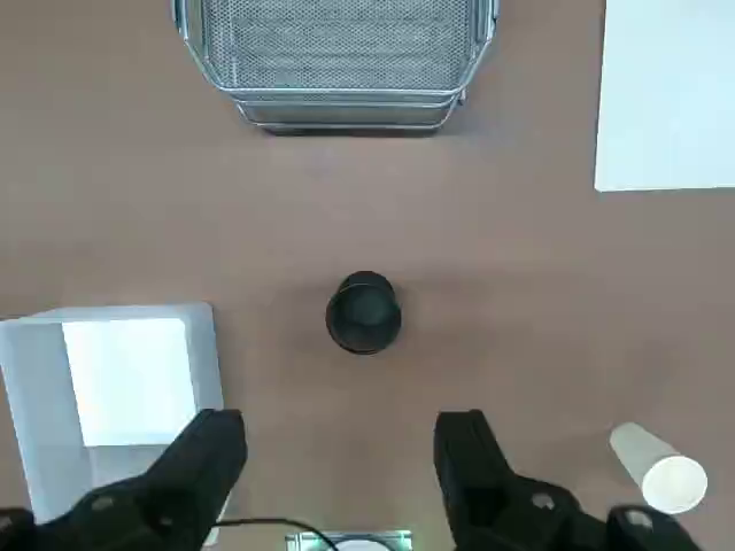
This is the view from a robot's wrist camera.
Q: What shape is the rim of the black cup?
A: Round
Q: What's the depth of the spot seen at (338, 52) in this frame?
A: 0.550 m.
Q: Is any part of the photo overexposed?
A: Yes, the bright white areas
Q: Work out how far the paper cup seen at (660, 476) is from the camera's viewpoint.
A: 0.552 m, roughly.
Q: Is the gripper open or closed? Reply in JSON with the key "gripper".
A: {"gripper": "open"}
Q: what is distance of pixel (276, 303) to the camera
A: About 0.625 m.
